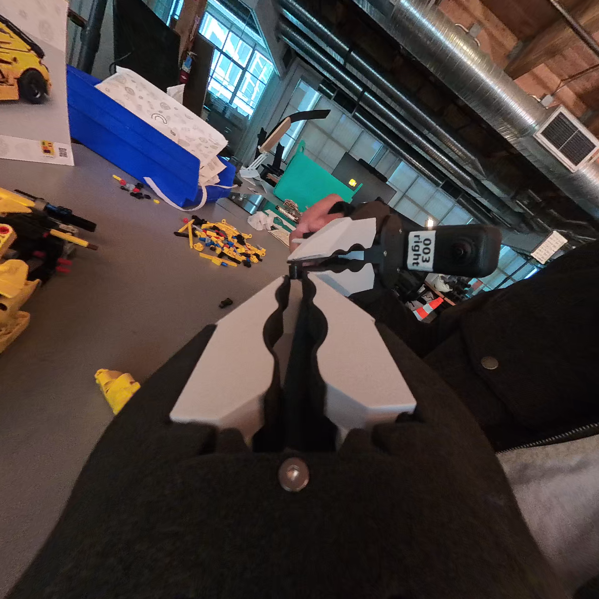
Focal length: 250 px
Please report the distance between the lens and the blue bin at (129, 146). I need it in centimeters. Round it.
Answer:
Approximately 46 centimetres.
Estimate the real-world distance between the white sticker at (421, 254) and the yellow model car at (12, 285). I need it in centimeters. Round it.
Answer:
Approximately 30 centimetres.
Need to know if the white sticker at (421, 254) is further from the camera than the yellow model car at (12, 285). (Y/N)
Answer:
Y.
Say whether pixel (418, 294) is located less than 100 centimetres from the camera that shot this. (Y/N)
Answer:
N.
Figure out whether pixel (209, 216) or pixel (240, 290) is nearer the camera.
Answer:
Pixel (240, 290).
Tell me: pixel (47, 387) or pixel (303, 363), which is nearer the camera?
Answer:
Pixel (47, 387).
What is the depth value of pixel (354, 229)? I need it in centimeters. Round it.
Answer:
Approximately 20 centimetres.
